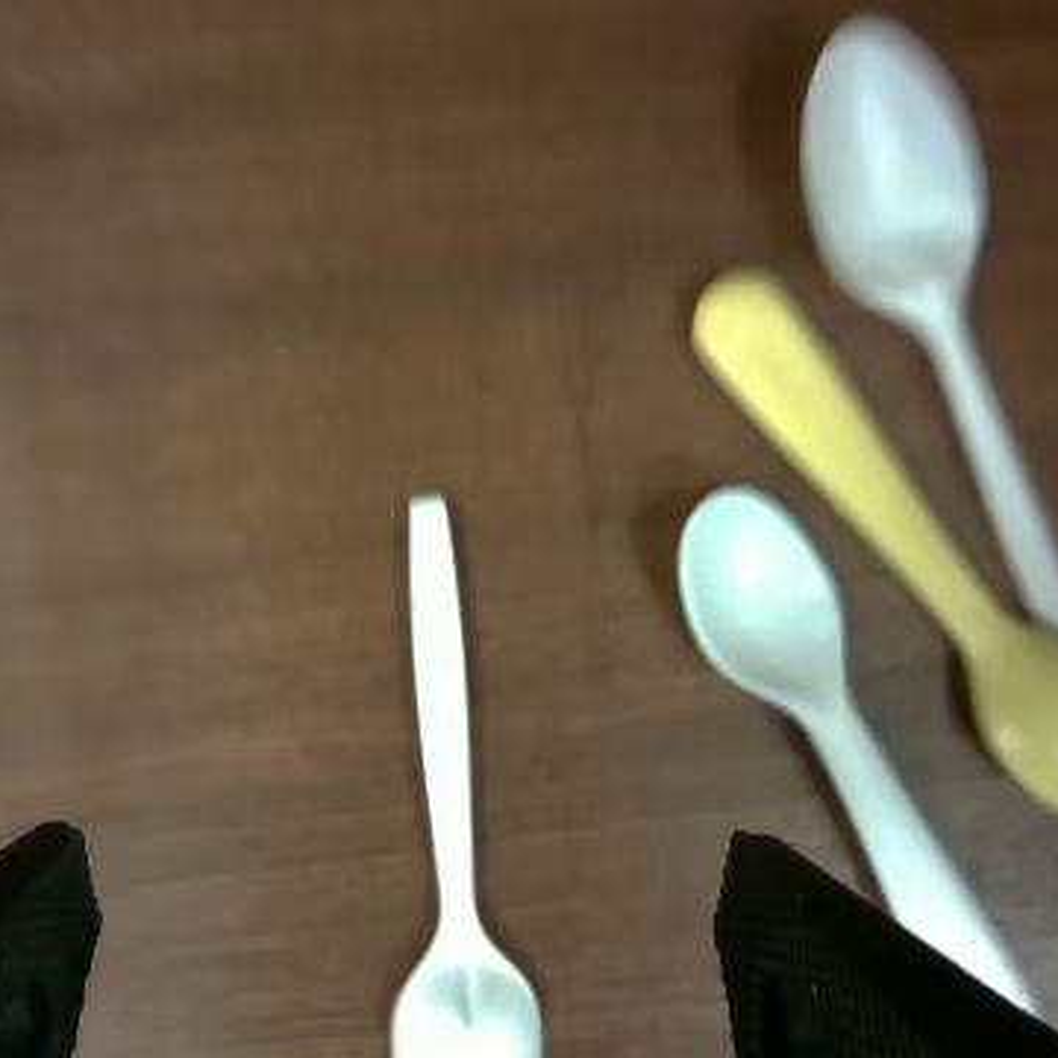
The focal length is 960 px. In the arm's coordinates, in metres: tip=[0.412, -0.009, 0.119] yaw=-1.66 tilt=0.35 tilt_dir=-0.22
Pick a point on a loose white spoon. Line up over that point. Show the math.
Loose white spoon: at (442, 768)
Going straight down, the gripper lands at: (378, 632)
Error right in the image ≈ 0.016 m
Error up in the image ≈ -0.032 m
Image right, in the arm's axes = (cos(yaw), sin(yaw)) = (cos(-1.66), sin(-1.66)) = (-0.089, -0.996)
Image up, in the arm's axes = (-sin(yaw), cos(yaw)) = (0.996, -0.089)
Move = error right * image right + error up * image up = 0.016 * (-0.089, -0.996) + (-0.032) * (0.996, -0.089) = (-0.033, -0.013) m
New position = tip + move = (0.412, -0.009) + (-0.033, -0.013) = (0.379, -0.022) m
Distance to move = sqrt((-0.033)^2 + (-0.013)^2) = 0.035 m
Lined up already (within 0.02 m)? 0.035 >= 0.02, so no
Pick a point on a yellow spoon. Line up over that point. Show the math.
Yellow spoon: at (915, 559)
Going straight down, the gripper lands at: (378, 632)
Error right in the image ≈ 0.126 m
Error up in the image ≈ 0.018 m
Image right, in the arm's axes = (cos(yaw), sin(yaw)) = (cos(-1.66), sin(-1.66)) = (-0.089, -0.996)
Image up, in the arm's axes = (-sin(yaw), cos(yaw)) = (0.996, -0.089)
Move = error right * image right + error up * image up = 0.126 * (-0.089, -0.996) + 0.018 * (0.996, -0.089) = (0.007, -0.127) m
New position = tip + move = (0.412, -0.009) + (0.007, -0.127) = (0.419, -0.136) m
Distance to move = sqrt(0.007^2 + (-0.127)^2) = 0.127 m
Lined up already (within 0.02 m)? 0.127 >= 0.02, so no
